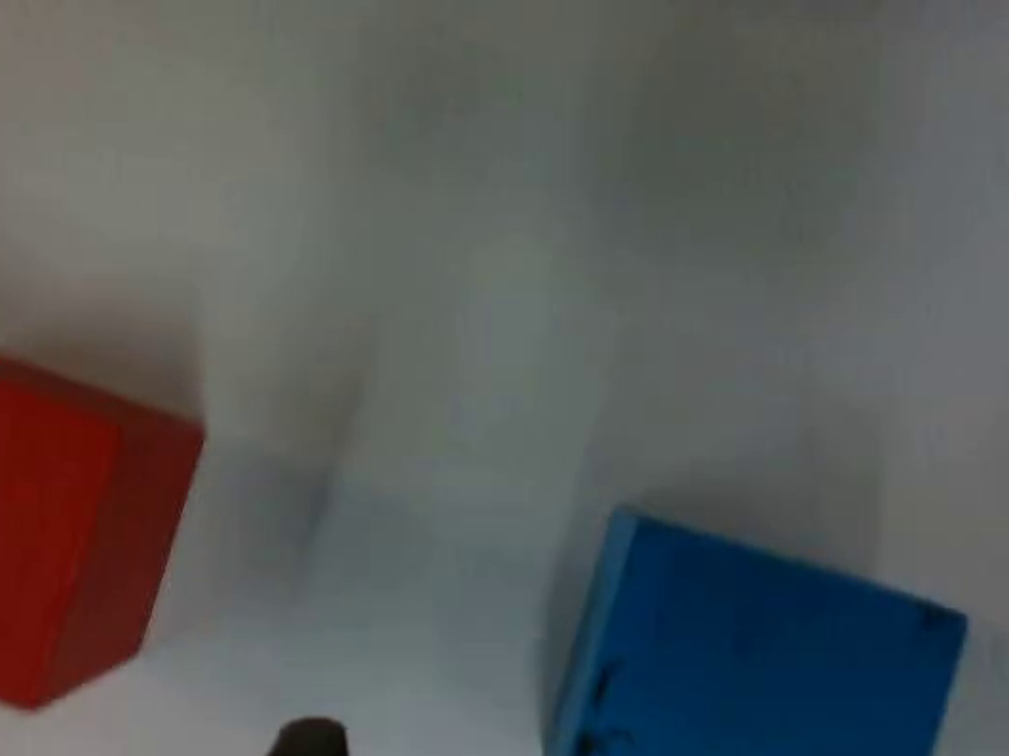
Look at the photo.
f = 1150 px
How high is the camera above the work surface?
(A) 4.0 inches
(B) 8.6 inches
B
